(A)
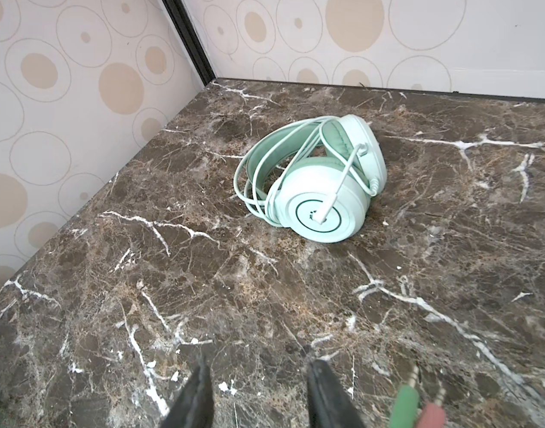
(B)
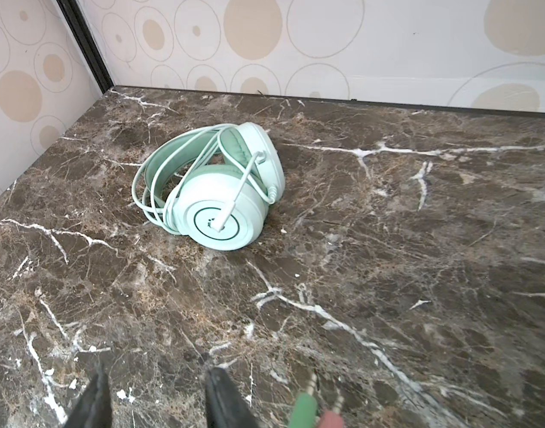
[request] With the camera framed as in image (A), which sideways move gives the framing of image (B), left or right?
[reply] right
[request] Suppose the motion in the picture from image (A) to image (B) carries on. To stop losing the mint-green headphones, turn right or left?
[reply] left
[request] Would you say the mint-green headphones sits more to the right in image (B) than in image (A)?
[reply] no
